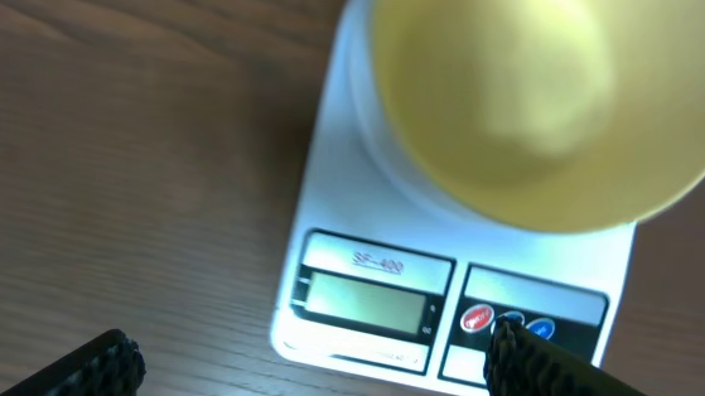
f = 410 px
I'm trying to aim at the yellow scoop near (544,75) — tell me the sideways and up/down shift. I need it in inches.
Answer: right 3.8 in; up 1.9 in
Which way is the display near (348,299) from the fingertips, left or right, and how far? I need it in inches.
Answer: right 0.6 in
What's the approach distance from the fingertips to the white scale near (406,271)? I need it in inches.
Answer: about 3.2 in
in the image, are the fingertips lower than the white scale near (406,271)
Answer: yes
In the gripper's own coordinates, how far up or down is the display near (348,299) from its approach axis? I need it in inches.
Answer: down 1.8 in
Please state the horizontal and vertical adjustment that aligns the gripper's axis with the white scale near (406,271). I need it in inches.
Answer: right 1.6 in; down 1.3 in
